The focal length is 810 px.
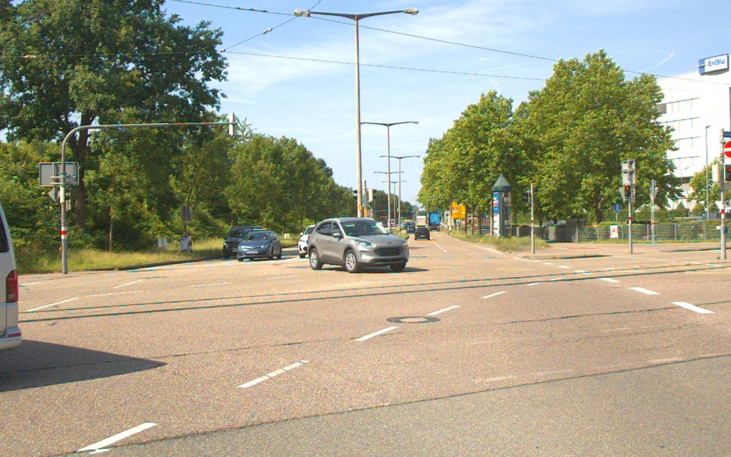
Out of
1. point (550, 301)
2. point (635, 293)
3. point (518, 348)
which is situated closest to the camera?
point (518, 348)

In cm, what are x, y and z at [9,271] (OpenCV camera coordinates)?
(-349, 40, 790)

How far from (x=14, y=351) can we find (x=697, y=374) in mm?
6746

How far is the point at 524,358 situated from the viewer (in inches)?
360

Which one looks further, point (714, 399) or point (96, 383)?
point (96, 383)

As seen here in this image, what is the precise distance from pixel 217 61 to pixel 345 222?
2694 cm

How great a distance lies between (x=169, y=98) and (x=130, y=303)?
33982 millimetres

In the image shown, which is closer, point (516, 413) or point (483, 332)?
point (516, 413)

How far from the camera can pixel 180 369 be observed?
29.6 feet

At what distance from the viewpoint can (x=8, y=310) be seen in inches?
311

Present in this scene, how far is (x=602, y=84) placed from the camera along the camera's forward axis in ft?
227

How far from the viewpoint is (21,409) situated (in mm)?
7270

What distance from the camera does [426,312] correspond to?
1370 centimetres

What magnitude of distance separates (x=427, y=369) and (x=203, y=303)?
8393mm

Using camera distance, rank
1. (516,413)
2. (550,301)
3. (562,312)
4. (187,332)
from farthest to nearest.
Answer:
1. (550,301)
2. (562,312)
3. (187,332)
4. (516,413)

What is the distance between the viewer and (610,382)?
781 centimetres

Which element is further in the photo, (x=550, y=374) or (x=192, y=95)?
(x=192, y=95)

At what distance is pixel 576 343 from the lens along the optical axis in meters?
10.2

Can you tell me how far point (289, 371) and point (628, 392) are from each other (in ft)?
11.4

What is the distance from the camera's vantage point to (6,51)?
141ft

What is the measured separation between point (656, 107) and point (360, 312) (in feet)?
198

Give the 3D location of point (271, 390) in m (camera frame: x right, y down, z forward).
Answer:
(-0.90, 1.47, 7.72)

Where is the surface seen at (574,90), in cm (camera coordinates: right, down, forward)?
(1812, -1136, 7018)
